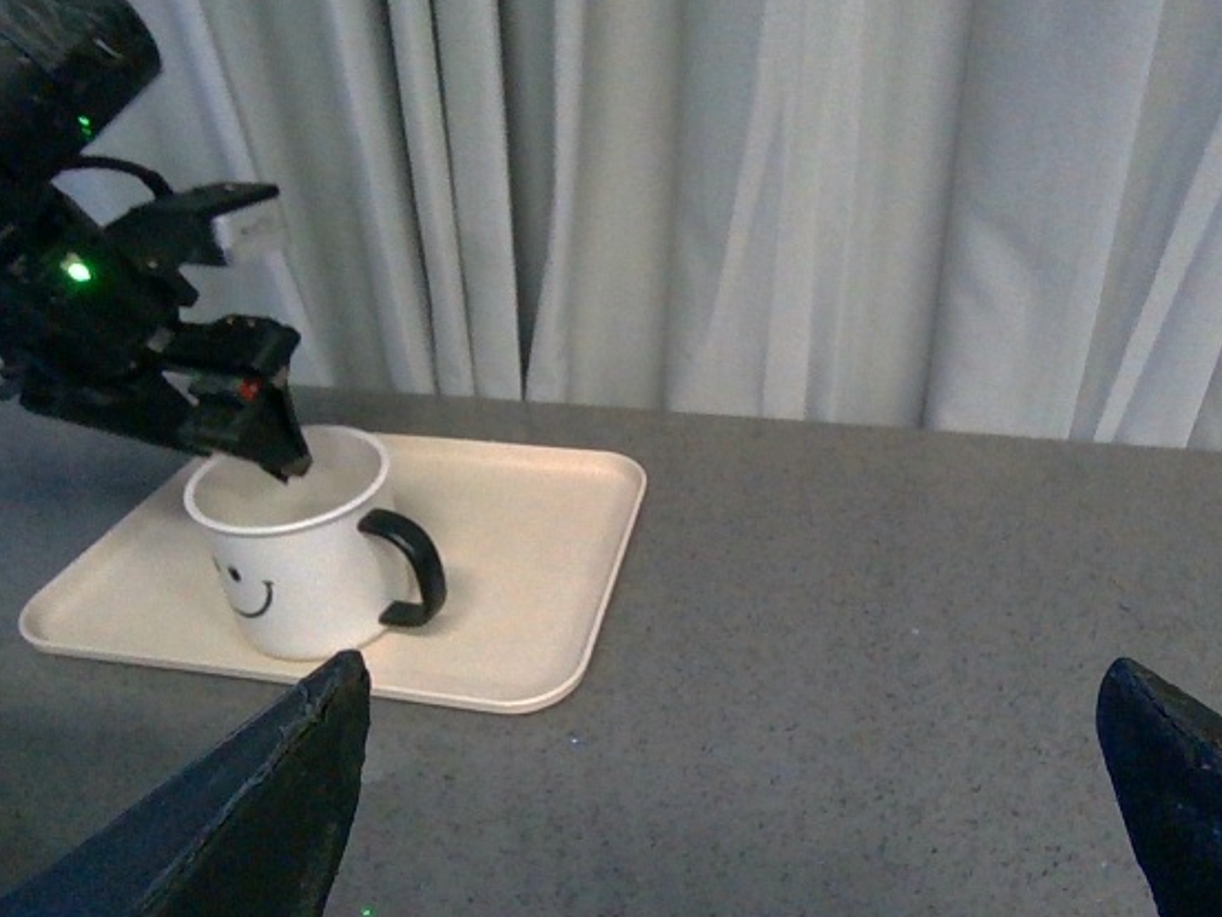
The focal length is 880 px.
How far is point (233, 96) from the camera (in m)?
0.589
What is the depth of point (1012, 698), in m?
0.422
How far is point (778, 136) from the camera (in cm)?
52.3
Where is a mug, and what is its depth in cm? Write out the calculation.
Position in the image: (319, 563)
Edge pixels: (223, 585), (390, 508)
Size in pixels = √((390 - 223)² + (585 - 508)²) = 184 px
Actual size ≈ 9.0 cm
Distance from the camera = focal length × actual size / size in pixels = 880 × 9.0 / 184 = 43.0 cm
